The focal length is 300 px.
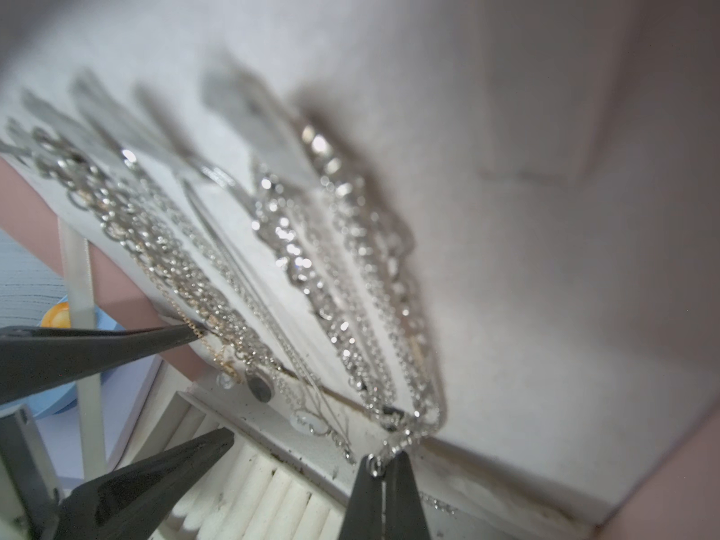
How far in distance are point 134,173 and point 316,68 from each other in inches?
2.07

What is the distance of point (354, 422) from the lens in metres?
0.119

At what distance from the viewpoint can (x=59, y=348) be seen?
10.8 centimetres

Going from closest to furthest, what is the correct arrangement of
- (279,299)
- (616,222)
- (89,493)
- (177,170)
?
(616,222) → (177,170) → (279,299) → (89,493)

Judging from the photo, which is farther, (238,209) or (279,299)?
(279,299)

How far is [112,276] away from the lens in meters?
0.177

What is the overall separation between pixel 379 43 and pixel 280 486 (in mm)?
187

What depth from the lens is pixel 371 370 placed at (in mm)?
90

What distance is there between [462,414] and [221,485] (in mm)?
169

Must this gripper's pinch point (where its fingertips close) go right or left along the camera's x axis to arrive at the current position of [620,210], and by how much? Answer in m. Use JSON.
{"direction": "right", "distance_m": 0.026}

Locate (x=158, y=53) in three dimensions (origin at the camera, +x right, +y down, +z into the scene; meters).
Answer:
(-0.029, -0.029, 0.047)

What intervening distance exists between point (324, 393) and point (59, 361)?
0.092 metres

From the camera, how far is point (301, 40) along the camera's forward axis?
0.128ft

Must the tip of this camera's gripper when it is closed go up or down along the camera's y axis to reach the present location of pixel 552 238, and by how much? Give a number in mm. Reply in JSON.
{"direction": "up", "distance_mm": 60}

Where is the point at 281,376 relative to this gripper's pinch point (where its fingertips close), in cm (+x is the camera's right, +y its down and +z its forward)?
(-4.2, -0.9, 4.9)

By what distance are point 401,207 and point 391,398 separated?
0.225ft

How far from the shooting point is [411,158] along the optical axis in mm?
42

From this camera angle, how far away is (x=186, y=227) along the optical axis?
7.7 centimetres

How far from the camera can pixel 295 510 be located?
0.153 metres

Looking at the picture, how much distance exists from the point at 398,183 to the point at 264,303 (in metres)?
0.063

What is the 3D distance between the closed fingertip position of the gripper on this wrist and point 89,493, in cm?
14.4

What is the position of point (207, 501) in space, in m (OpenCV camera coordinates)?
(-0.092, 0.131, 0.182)

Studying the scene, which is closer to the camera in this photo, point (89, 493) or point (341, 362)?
point (341, 362)

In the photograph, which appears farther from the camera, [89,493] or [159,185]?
[89,493]

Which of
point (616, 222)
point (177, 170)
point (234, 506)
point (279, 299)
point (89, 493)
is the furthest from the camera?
point (234, 506)

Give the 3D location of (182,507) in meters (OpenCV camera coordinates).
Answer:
(-0.112, 0.141, 0.191)

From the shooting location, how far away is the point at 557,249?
4.1cm
